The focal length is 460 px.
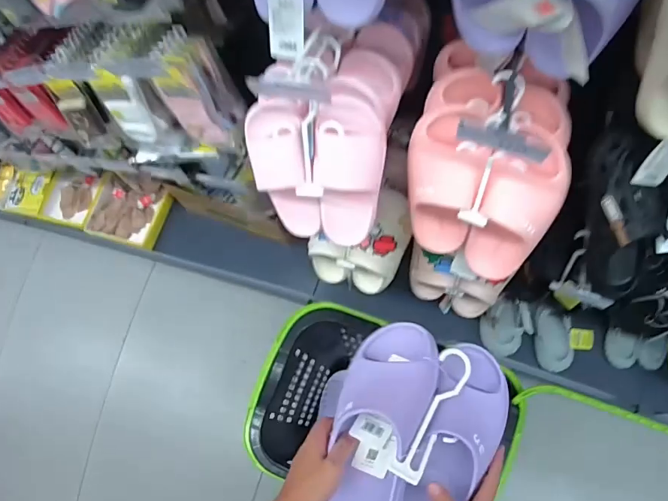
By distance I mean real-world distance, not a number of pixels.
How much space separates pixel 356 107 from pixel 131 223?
43.84 inches

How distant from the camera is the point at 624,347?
1.104m

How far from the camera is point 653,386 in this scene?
3.528ft

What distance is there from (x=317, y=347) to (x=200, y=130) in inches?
22.85

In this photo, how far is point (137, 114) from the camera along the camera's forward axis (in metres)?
0.735

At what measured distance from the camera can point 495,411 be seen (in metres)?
0.496

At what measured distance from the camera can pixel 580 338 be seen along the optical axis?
3.643 ft

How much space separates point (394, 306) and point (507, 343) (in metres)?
0.312

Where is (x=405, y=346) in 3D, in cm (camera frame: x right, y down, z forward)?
(8.3, 11.1, 52.4)

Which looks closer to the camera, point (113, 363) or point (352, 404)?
point (352, 404)

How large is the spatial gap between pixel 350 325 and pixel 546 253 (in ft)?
1.493

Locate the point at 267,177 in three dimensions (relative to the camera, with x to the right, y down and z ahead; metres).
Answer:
(-0.093, -0.106, 0.646)

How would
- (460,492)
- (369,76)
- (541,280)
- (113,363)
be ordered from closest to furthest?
1. (460,492)
2. (369,76)
3. (541,280)
4. (113,363)

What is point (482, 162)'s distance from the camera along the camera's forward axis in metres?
0.590

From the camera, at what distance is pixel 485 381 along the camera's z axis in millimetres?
508

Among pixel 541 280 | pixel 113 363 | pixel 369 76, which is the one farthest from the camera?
pixel 113 363

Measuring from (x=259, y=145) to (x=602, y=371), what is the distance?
3.601 ft

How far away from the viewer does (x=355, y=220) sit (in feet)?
2.236

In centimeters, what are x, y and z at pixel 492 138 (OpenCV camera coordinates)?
(16.5, -12.3, 45.6)

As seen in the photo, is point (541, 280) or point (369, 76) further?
point (541, 280)

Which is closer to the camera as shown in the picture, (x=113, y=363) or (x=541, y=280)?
(x=541, y=280)

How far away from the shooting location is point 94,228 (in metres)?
1.425

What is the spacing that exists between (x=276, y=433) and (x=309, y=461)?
1.696 feet
